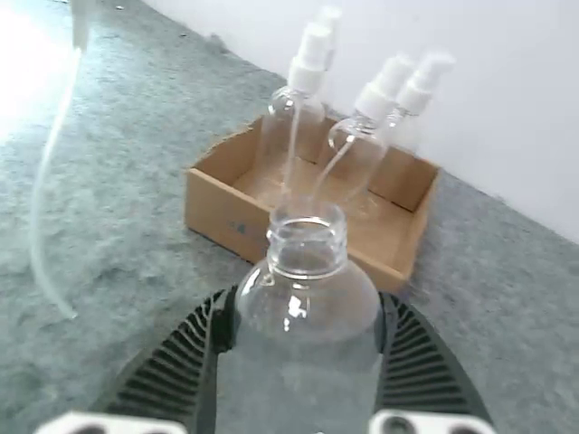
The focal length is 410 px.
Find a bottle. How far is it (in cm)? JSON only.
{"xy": [308, 334], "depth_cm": 10.4}
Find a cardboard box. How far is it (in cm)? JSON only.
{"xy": [226, 210], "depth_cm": 27.3}
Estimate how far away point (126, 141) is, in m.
0.362
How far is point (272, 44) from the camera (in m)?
0.533
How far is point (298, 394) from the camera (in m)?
0.116
